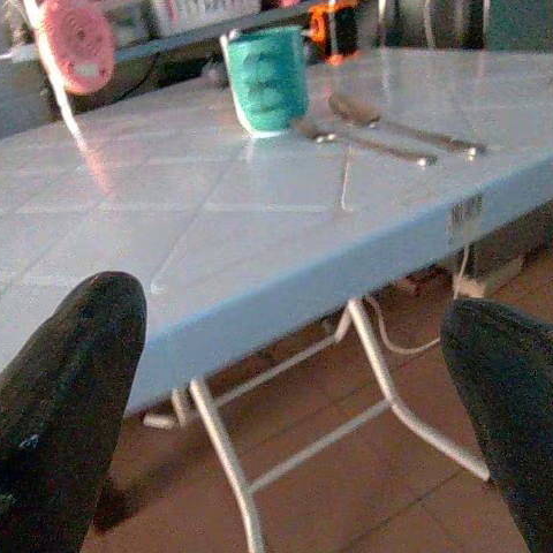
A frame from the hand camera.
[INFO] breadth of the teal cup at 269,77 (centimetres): 7.6
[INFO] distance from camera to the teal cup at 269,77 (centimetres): 45.0
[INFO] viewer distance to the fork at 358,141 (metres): 0.421
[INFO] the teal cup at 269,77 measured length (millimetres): 111
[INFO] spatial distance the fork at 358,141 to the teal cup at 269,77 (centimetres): 11.0
